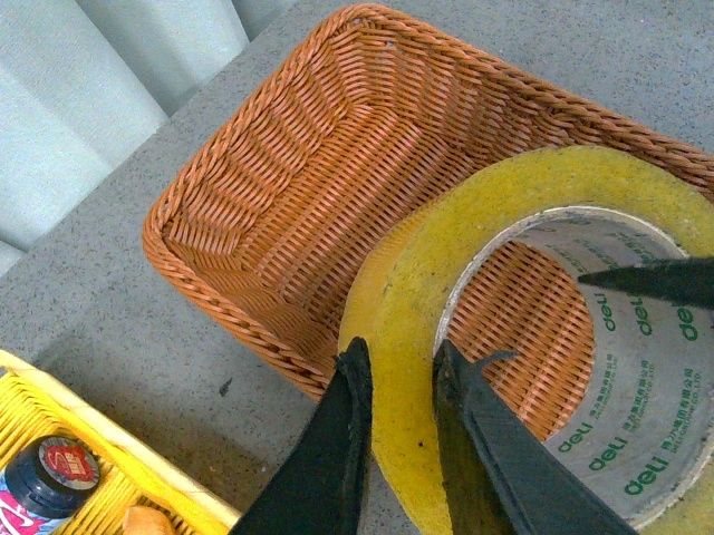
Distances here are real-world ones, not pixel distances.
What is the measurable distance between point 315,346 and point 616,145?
0.220 m

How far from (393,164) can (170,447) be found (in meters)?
0.253

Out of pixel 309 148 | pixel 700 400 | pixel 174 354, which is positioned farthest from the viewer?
pixel 309 148

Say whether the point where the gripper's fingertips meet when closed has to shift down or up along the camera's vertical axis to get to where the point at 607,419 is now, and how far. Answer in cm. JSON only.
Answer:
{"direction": "down", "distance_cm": 2.7}

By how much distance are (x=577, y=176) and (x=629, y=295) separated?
0.051 metres

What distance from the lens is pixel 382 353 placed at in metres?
0.097

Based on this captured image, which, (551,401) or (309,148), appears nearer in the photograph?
(551,401)

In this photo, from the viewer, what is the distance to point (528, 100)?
11.23 inches

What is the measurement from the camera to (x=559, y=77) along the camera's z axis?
0.365 meters

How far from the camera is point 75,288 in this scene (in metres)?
0.342

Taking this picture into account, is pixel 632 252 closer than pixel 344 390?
No

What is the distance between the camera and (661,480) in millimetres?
110

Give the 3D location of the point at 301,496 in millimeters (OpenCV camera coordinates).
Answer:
(-7, 30, 59)

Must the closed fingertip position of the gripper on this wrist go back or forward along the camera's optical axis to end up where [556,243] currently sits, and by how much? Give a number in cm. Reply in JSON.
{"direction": "forward", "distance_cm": 3.8}

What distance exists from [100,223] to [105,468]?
0.192m

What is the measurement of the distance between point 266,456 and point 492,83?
0.284 m

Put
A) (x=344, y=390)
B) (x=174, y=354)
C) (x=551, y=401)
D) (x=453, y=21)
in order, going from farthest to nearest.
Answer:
(x=453, y=21) > (x=174, y=354) > (x=551, y=401) > (x=344, y=390)

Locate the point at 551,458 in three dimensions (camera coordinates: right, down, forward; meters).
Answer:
(0.029, 0.027, 0.065)

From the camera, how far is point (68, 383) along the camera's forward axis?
1.025 ft

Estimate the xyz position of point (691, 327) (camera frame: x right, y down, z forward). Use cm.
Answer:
(9.0, 1.4, 11.9)

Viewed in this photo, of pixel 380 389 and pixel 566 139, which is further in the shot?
pixel 566 139

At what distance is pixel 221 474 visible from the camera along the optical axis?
0.281 m

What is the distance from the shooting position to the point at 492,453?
0.221ft

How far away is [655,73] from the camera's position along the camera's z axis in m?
0.356

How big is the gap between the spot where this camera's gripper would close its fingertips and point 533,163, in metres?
0.056

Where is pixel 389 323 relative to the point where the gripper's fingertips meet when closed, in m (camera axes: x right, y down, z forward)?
(-0.003, -0.008, -0.004)

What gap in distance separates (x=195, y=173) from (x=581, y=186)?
0.804ft
